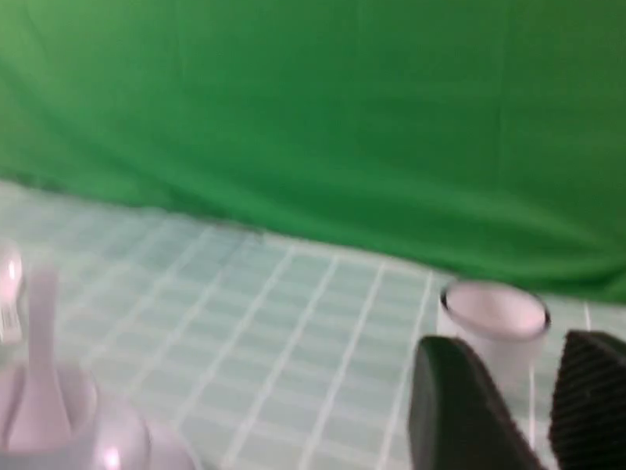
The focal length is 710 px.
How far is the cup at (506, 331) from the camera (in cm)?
49.9
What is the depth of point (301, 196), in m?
0.73
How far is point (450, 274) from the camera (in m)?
0.69
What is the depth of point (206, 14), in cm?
69.1
